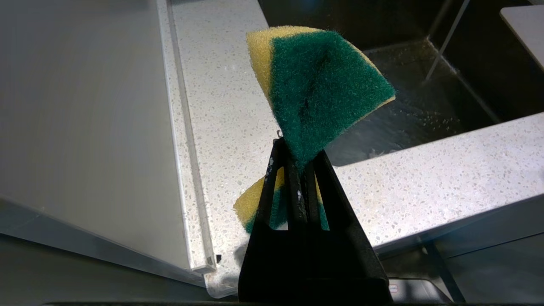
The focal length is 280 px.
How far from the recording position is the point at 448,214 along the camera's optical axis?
33.1cm

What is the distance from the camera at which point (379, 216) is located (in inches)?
12.98

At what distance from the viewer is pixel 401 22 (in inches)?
29.12

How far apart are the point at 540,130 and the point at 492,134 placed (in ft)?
0.237

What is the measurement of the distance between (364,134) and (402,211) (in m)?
0.311

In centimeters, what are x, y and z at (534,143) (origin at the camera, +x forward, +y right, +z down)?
(38.1, 36.5, -2.0)

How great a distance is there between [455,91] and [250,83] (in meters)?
0.547

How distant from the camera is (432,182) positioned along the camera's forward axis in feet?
1.153

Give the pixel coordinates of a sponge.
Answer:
(319, 84)

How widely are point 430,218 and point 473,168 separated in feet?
0.328

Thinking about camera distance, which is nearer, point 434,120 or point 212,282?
point 212,282

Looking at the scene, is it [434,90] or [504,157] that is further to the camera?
[434,90]

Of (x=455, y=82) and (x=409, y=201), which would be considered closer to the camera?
(x=409, y=201)

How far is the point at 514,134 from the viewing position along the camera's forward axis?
1.269 ft

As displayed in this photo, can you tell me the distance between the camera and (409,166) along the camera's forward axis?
36.2cm

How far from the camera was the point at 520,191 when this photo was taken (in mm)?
345

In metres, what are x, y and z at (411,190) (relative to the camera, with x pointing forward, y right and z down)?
(0.346, 0.175, 0.041)

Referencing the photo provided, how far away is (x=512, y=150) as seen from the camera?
14.72 inches
